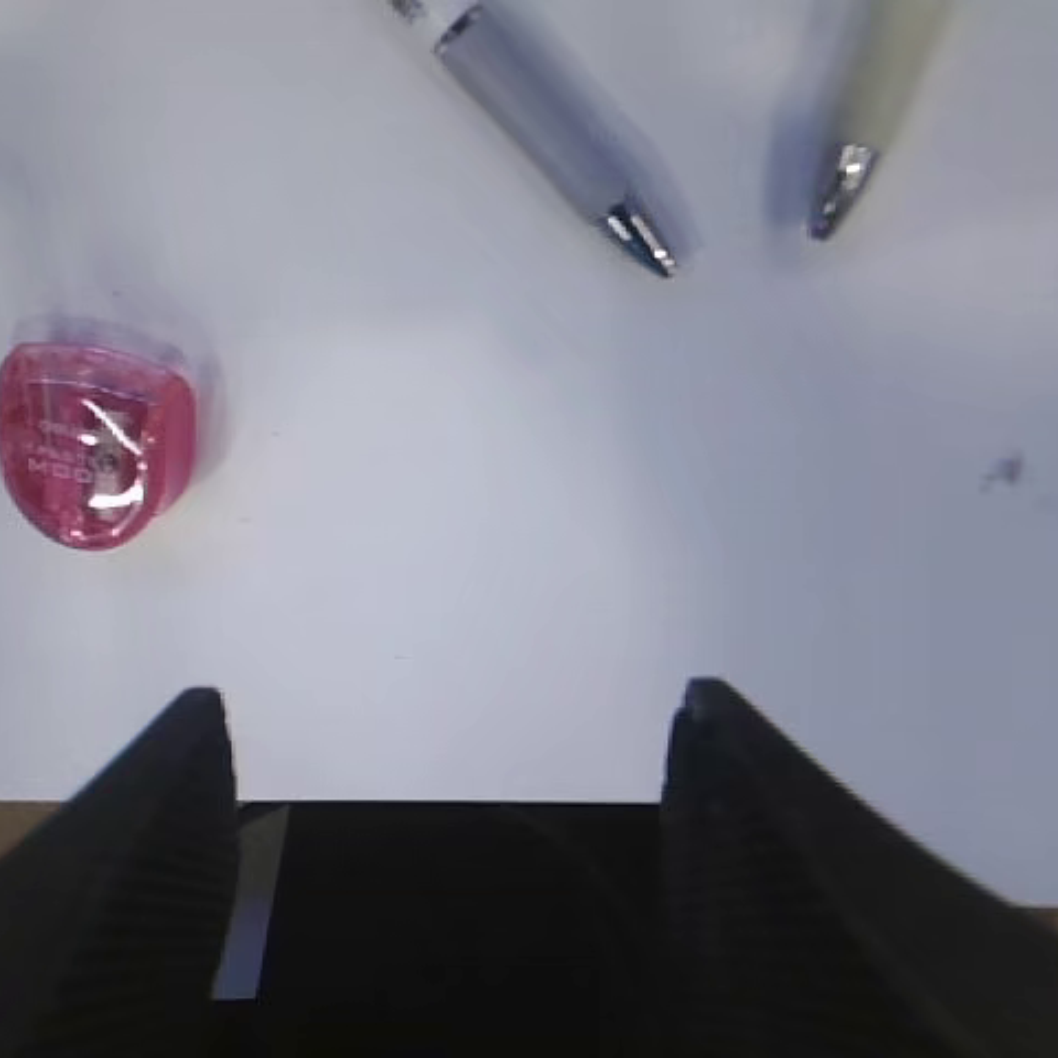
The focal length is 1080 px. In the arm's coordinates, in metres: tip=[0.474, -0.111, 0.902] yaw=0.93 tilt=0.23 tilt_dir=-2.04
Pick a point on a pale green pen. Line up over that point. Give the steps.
Pale green pen: pixel (867, 100)
Where the gripper would land: (551, 384)
Gap right in the image ≈ 0.049 m
Gap up in the image ≈ 0.054 m
Image right, in the arm's axes = (cos(yaw), sin(yaw)) = (cos(0.93), sin(0.93)) = (0.598, 0.802)
Image up, in the arm's axes = (-sin(yaw), cos(yaw)) = (-0.802, 0.598)
Move = gap right · image right + gap up · image up = 0.049 · (0.598, 0.802) + 0.054 · (-0.802, 0.598) = (-0.014, 0.072) m
Target = tip + move = (0.474, -0.111) + (-0.014, 0.072) = (0.460, -0.039) m
Distance to move = √((-0.014)² + 0.072²) = 0.073 m
Lined up to begin with (within 0.02 m)? 0.073 ≥ 0.02, so no
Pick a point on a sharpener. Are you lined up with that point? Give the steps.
Sharpener: pixel (98, 441)
Where the gripper would land: (551, 384)
Gap right in the image ≈ -0.088 m
Gap up in the image ≈ -0.014 m
Image right, in the arm's axes = (cos(yaw), sin(yaw)) = (cos(0.93), sin(0.93)) = (0.598, 0.802)
Image up, in the arm's axes = (-sin(yaw), cos(yaw)) = (-0.802, 0.598)
Move = gap right · image right + gap up · image up = -0.088 · (0.598, 0.802) + (-0.014) · (-0.802, 0.598) = (-0.041, -0.079) m
Target = tip + move = (0.474, -0.111) + (-0.041, -0.079) = (0.433, -0.190) m
Distance to move = √((-0.041)² + (-0.079)²) = 0.089 m
Lined up (within 0.02 m)? 0.089 ≥ 0.02, so no
